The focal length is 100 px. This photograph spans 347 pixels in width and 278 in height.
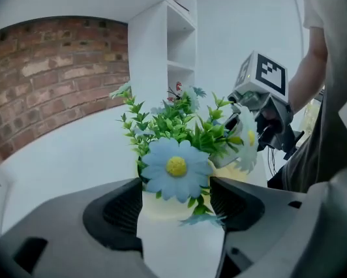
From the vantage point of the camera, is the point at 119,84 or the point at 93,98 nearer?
the point at 93,98

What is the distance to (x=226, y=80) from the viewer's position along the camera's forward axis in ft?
1.451

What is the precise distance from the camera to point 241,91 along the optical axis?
134 mm

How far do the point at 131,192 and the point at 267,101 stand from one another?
17.7 cm

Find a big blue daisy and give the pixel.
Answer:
[175, 167]

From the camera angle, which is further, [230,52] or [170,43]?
[170,43]

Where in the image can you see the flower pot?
(161, 207)

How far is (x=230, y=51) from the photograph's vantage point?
1.157 feet

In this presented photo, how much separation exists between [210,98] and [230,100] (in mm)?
434

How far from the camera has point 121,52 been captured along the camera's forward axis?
38.4 centimetres

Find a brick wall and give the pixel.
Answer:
(46,74)

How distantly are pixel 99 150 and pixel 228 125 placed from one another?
338mm

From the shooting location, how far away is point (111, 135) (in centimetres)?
31.1

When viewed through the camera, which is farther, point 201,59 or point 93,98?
point 201,59

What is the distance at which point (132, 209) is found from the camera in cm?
7.1

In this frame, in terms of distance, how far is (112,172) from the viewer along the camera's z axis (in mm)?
214

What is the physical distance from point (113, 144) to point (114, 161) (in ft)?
0.220

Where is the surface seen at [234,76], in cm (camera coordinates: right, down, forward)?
(32.3, -32.7, 40.9)

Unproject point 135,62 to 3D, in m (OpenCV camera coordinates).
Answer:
(-0.180, -0.344, 0.362)

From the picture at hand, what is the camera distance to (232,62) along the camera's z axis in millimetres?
378
